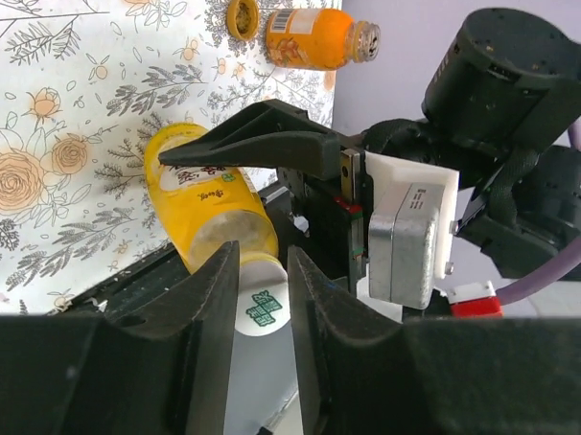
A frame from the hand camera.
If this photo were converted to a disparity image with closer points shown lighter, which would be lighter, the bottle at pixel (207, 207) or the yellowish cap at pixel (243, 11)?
The bottle
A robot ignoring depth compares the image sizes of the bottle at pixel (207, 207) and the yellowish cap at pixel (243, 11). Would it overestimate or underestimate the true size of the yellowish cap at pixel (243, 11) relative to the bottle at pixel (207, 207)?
Underestimate
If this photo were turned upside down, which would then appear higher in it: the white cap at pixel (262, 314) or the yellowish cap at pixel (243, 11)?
The white cap
